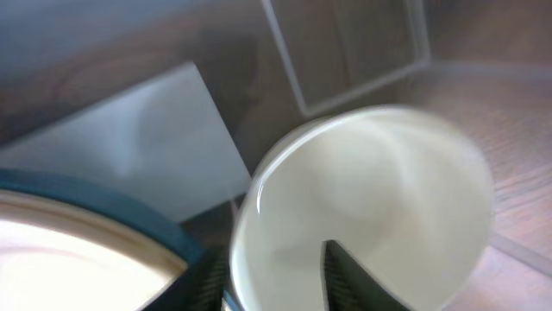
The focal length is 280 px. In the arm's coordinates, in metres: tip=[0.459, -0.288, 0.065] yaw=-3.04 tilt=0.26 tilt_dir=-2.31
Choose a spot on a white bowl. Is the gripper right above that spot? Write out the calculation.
White bowl: at (373, 180)
Where the gripper would land: (254, 190)
Gap right in the picture ~ 0.069 m
Gap up in the picture ~ 0.002 m
Picture right, in the arm's axes = (cos(yaw), sin(yaw)) = (cos(-3.04), sin(-3.04)) = (-0.995, -0.101)
Picture up, in the arm's axes = (-sin(yaw), cos(yaw)) = (0.101, -0.995)
Move = gap right * picture right + gap up * picture up = 0.069 * (-0.995, -0.101) + 0.002 * (0.101, -0.995) = (-0.068, -0.009) m
New position = tip + move = (0.459, -0.288) + (-0.068, -0.009) = (0.391, -0.297) m
Distance to move = sqrt((-0.068)**2 + (-0.009)**2) = 0.069 m
Lined up (within 0.02 m)? 0.069 >= 0.02, so no
